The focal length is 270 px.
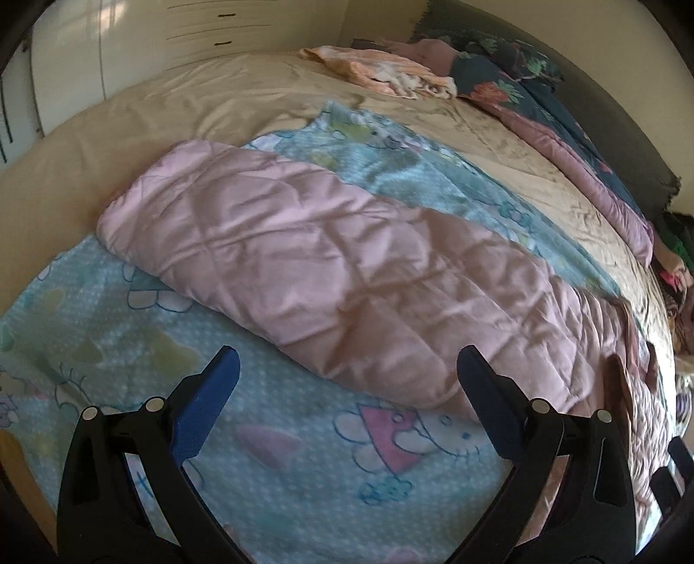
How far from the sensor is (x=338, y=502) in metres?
0.110

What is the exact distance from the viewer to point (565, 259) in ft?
1.002

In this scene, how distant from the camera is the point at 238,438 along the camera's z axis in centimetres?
12.0

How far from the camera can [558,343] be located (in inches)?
6.58

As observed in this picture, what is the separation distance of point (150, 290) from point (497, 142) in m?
0.809

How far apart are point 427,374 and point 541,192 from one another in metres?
0.580

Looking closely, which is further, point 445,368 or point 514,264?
point 514,264

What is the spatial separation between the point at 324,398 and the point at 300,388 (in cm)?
1.6

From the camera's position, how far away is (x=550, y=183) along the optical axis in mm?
558

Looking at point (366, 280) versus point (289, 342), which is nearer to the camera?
point (289, 342)

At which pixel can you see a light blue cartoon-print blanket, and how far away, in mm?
(304, 469), 119 mm

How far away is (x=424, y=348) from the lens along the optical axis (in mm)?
146

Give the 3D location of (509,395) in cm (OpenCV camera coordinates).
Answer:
(5.2, 3.8, 6.8)

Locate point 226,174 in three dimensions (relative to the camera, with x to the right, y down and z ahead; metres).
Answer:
(-0.105, -0.088, 0.202)

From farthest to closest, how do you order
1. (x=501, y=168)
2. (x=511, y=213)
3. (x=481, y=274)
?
(x=501, y=168) > (x=511, y=213) > (x=481, y=274)

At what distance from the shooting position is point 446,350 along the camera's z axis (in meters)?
0.146

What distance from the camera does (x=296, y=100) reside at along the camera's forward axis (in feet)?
1.272

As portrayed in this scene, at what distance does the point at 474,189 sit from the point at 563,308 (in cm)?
19.9
